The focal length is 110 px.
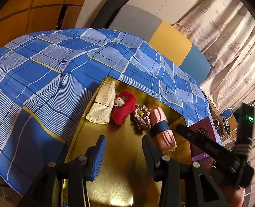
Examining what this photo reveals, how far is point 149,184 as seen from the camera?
0.585 ft

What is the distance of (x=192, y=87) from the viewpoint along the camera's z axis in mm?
730

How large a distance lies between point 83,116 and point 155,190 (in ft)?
0.735

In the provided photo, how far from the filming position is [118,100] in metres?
0.253

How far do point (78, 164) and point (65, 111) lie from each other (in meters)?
0.162

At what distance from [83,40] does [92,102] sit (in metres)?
0.431

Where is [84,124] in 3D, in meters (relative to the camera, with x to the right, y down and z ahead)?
(-0.089, 0.042, 0.201)

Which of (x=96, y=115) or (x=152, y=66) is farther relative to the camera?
(x=152, y=66)

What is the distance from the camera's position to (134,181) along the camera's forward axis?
0.561 ft

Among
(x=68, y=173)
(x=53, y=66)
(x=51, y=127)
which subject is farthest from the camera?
(x=53, y=66)

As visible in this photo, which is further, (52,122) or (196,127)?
(196,127)

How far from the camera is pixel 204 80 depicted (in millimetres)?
1048

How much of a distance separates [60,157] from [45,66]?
0.275m

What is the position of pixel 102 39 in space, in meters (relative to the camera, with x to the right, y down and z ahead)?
(-0.141, -0.383, 0.531)

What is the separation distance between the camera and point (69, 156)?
0.399 feet

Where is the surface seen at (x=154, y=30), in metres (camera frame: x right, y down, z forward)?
(0.246, -0.660, 0.755)

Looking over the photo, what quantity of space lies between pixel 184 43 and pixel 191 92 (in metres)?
0.508

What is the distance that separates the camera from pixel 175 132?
1.032 ft

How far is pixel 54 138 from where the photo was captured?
15.2 centimetres

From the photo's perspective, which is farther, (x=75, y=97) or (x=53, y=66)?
(x=53, y=66)

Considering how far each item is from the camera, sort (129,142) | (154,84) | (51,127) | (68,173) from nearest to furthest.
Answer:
(68,173) < (51,127) < (129,142) < (154,84)

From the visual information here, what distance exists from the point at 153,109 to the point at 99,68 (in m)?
0.226

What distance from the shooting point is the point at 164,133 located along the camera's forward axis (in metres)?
0.240
